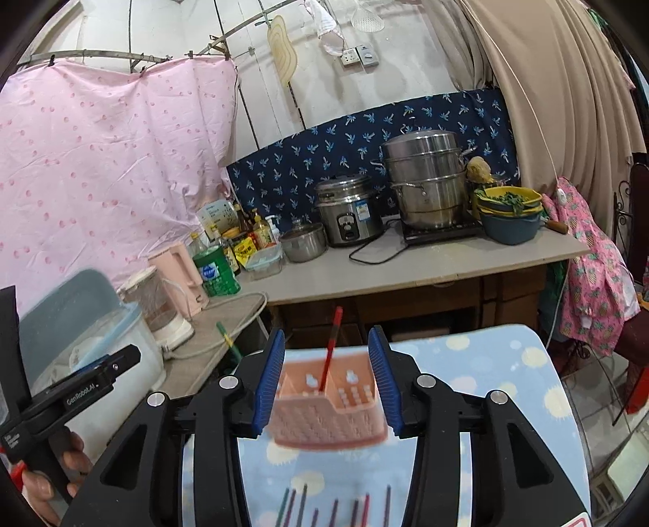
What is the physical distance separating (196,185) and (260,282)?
58.6 cm

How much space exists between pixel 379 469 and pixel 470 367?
9.14 inches

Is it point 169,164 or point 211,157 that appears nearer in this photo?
point 169,164

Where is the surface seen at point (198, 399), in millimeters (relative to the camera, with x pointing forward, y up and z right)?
(65, -40, -41)

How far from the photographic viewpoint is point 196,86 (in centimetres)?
86.0

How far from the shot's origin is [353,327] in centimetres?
88.9

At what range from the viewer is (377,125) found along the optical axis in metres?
0.956

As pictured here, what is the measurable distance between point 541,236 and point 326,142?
38.01 inches

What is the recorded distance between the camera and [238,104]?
1120 millimetres

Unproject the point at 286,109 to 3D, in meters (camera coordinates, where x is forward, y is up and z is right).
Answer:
(1.100, 0.848, -0.209)

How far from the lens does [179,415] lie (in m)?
0.062

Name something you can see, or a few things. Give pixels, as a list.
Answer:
- red chopstick (331, 349)

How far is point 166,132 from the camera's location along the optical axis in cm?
82.7

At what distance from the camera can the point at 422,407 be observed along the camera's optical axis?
6.7cm

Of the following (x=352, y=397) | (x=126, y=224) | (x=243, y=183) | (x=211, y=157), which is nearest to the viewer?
(x=352, y=397)

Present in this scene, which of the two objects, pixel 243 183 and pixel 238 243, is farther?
pixel 243 183

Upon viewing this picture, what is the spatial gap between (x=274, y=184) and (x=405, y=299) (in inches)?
34.39

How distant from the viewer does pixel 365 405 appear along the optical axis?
0.884 ft
